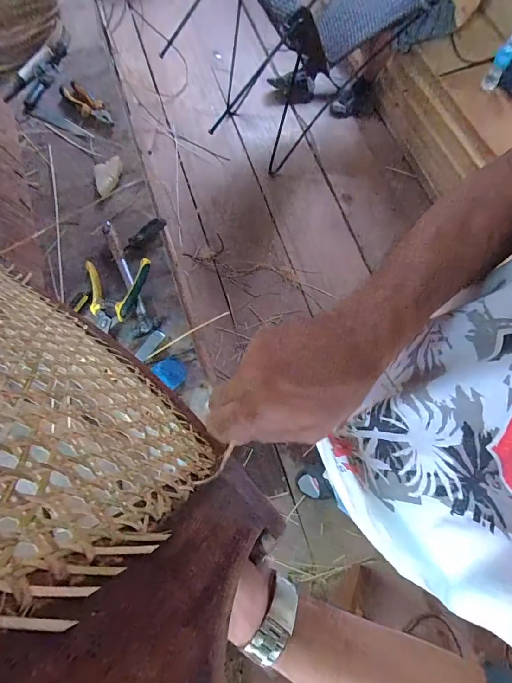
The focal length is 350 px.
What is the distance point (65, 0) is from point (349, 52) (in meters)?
1.00

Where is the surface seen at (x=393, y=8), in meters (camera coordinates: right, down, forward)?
(0.481, -1.163, 1.232)

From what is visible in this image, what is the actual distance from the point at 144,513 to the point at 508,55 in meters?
1.70

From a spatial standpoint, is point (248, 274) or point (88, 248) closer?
point (88, 248)

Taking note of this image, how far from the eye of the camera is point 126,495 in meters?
0.21

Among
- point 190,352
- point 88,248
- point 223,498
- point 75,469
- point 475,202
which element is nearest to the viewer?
point 75,469

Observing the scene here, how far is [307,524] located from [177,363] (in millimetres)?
886

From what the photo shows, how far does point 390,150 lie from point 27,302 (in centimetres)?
161.9

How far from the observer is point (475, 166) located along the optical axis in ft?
4.54

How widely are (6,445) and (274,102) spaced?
1.93 meters

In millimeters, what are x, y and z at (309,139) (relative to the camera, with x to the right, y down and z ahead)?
(231, -870, 1522)

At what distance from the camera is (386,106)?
1503 mm

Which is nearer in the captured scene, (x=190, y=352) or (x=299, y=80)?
(x=190, y=352)

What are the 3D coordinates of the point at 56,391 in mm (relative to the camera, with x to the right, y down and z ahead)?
(-143, 36, 254)

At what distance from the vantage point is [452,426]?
25.6 cm

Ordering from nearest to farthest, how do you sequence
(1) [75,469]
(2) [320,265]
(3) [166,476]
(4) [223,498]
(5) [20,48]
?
1. (1) [75,469]
2. (3) [166,476]
3. (4) [223,498]
4. (5) [20,48]
5. (2) [320,265]

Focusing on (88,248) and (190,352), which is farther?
(88,248)

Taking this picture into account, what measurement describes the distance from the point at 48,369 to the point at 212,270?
3.988ft

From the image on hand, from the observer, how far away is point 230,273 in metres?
1.44

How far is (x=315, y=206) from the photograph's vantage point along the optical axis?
1.50 meters

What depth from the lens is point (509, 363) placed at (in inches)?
8.00

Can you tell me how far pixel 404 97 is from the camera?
1.46 m

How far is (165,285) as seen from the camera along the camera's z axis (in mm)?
666
